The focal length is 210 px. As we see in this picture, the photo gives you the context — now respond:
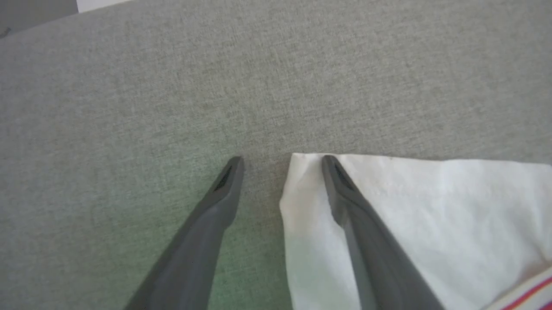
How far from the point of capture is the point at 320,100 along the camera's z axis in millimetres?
112

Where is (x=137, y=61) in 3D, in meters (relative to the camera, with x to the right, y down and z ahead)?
(-0.073, -0.046, 0.111)

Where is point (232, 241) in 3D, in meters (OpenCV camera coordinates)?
(-0.022, 0.048, 0.107)

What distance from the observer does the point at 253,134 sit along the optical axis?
11.0cm

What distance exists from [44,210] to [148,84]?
0.087 metres

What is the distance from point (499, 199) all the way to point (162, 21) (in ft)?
0.644

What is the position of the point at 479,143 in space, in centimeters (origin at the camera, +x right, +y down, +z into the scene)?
(11.2, -0.2, 11.1)

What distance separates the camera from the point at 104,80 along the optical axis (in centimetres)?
11.0

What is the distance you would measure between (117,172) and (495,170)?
19.1 centimetres

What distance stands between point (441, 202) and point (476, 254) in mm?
33

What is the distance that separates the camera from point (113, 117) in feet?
0.359

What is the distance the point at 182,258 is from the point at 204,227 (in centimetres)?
1.3

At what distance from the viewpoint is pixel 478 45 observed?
11.2 centimetres

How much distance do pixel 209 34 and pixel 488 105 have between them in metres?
0.157

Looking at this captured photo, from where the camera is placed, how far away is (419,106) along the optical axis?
0.106 meters

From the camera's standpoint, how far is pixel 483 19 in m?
0.113

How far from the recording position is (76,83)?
109 millimetres

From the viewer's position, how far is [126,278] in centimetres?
10.4
